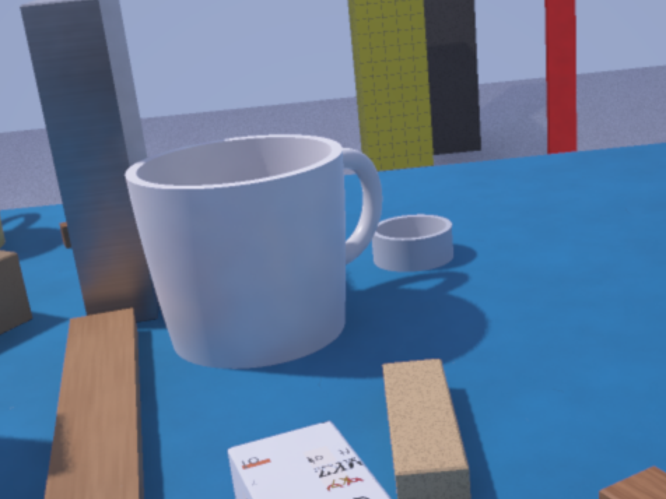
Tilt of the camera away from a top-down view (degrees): 71
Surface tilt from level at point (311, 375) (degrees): 0
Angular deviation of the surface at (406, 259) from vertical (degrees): 0
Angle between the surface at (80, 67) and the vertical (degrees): 0
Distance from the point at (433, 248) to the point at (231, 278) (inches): 6
